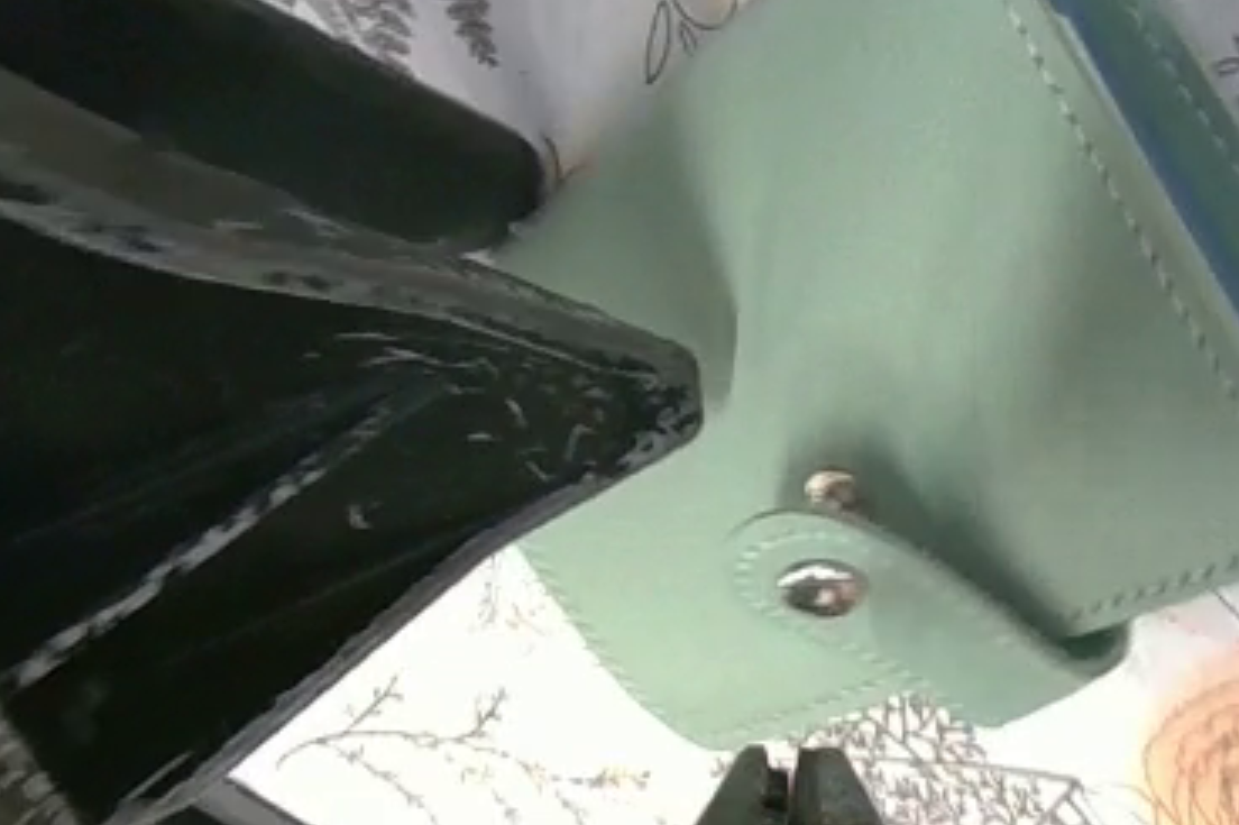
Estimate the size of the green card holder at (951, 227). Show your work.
Actual span ≈ 8.4 cm
Opposite edges: (701, 51), (1100, 672)
Span in the image = √((1100 − 701)² + (672 − 51)²) = 738 px
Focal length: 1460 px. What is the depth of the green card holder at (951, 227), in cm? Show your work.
Distance from the camera = focal length × actual span / span in the image = 1460 × 8.4 / 738 = 16.6 cm
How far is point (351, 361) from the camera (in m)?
0.133
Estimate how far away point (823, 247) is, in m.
0.163
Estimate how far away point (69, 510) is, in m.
0.125
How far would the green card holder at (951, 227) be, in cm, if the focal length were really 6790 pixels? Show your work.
Distance from the camera = focal length × actual span / span in the image = 6790 × 8.4 / 738 = 77.3 cm
